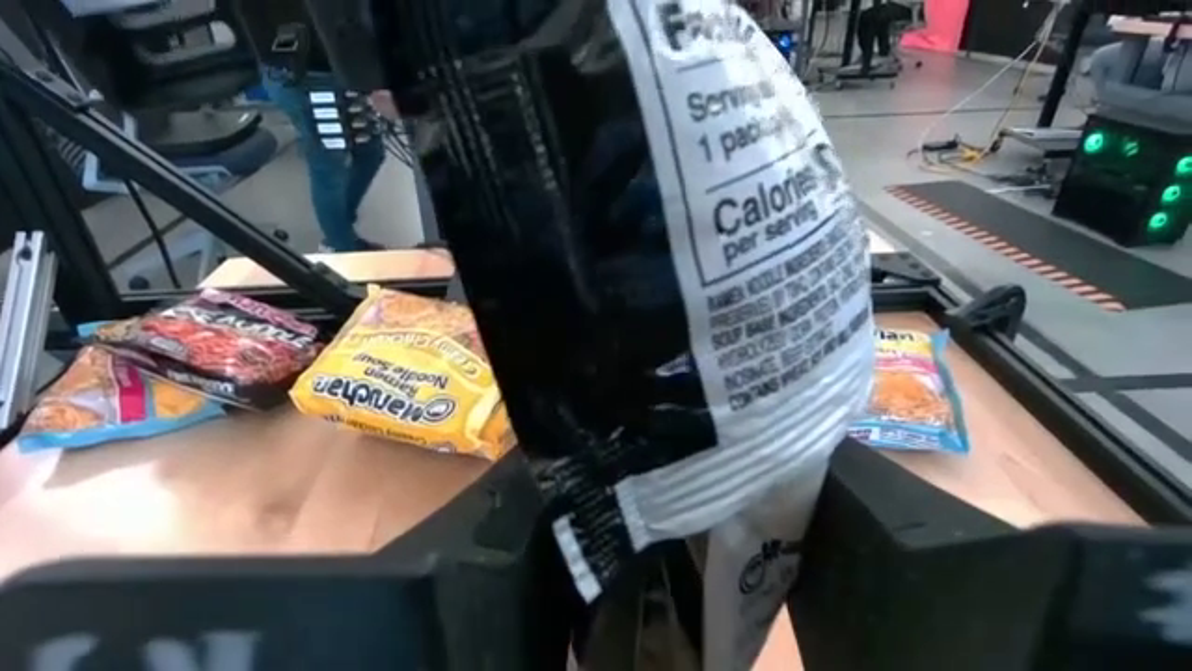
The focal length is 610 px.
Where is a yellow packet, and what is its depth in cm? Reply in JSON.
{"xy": [399, 383], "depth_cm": 36.4}
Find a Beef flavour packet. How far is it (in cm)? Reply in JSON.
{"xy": [647, 213], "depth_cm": 5.6}
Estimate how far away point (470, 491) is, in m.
0.07
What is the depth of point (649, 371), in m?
0.06
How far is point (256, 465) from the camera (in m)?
0.39
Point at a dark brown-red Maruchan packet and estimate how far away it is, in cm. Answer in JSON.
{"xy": [220, 343], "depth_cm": 42.5}
